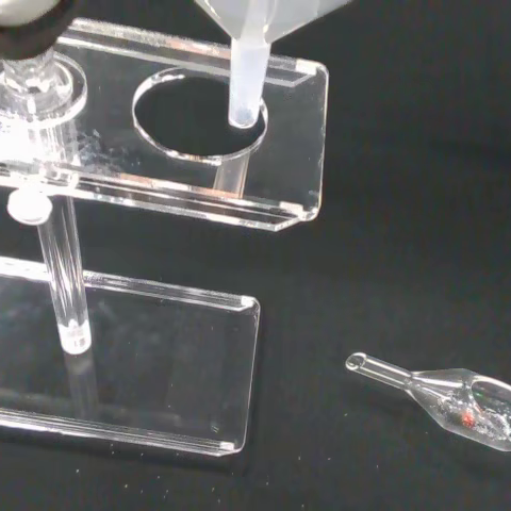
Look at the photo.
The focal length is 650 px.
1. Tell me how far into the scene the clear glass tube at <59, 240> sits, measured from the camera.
It's about 274 mm away.
